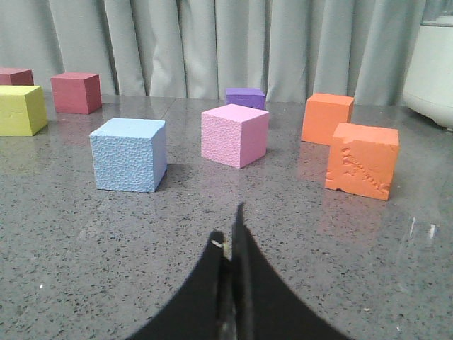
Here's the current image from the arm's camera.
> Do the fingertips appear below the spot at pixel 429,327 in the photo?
No.
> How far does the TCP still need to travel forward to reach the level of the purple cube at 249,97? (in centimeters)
Roughly 43.9 cm.
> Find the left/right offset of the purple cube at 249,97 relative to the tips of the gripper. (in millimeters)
32 mm right.
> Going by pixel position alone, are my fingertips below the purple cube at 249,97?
Yes.
